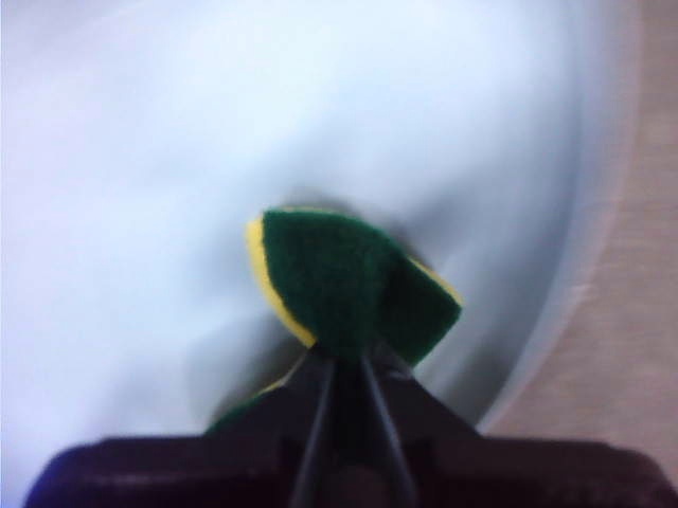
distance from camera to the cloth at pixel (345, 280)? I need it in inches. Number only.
5.6

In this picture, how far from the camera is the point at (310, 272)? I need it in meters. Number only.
0.145

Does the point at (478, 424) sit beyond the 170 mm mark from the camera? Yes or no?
yes

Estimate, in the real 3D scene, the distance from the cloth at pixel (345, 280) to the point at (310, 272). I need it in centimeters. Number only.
1.1

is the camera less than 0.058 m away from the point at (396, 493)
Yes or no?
no

